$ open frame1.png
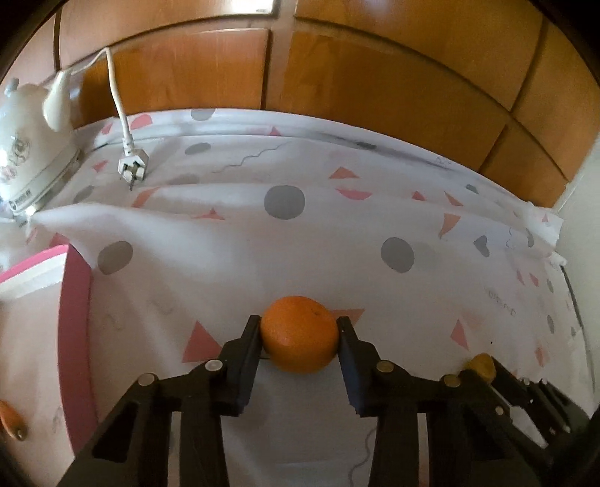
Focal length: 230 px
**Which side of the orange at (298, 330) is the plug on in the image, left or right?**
Left.

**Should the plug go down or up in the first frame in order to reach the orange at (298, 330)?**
Down.

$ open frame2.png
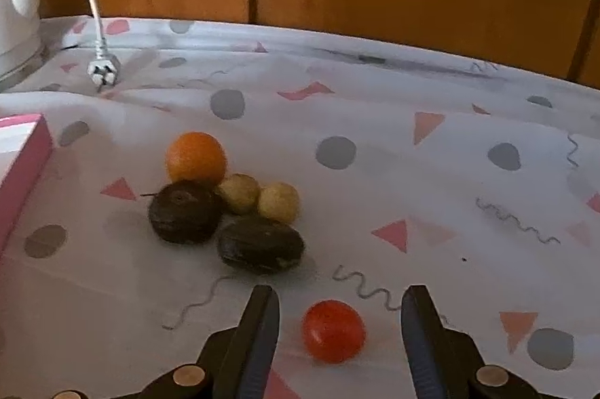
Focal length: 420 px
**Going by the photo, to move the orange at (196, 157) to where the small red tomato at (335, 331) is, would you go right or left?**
Right.

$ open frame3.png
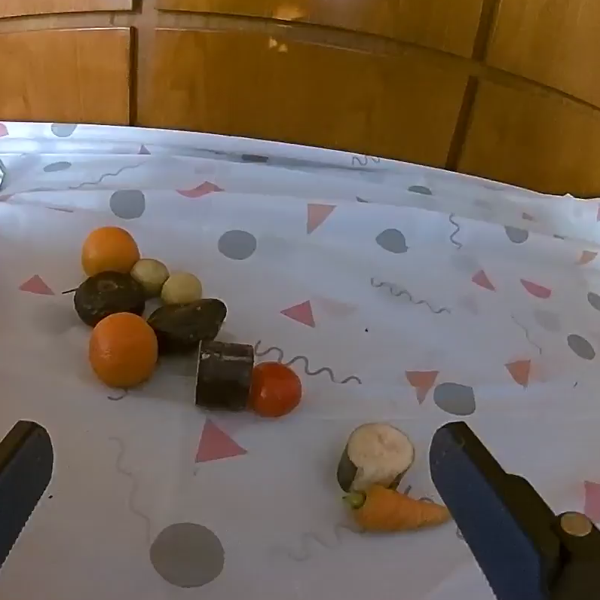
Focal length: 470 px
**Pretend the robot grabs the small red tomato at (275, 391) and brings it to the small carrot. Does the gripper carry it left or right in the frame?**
Right.

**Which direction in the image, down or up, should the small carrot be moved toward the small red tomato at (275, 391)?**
Up.

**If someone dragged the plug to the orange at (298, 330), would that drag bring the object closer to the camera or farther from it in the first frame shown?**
Closer.

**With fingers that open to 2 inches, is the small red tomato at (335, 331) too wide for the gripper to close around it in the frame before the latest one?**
No.

